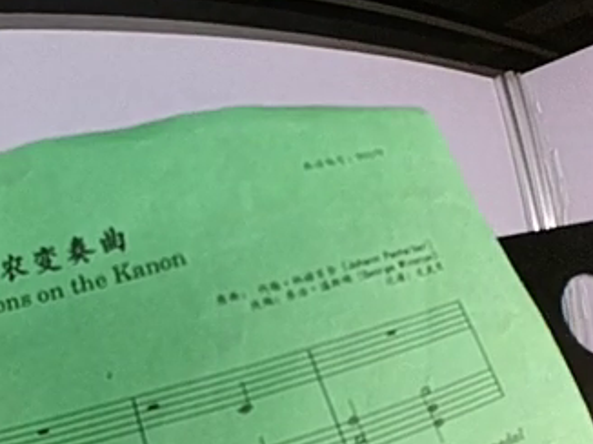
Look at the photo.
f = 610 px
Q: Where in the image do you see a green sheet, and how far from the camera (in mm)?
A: (x=162, y=363), 108 millimeters
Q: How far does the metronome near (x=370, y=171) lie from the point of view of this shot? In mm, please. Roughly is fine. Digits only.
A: No metronome in this image.
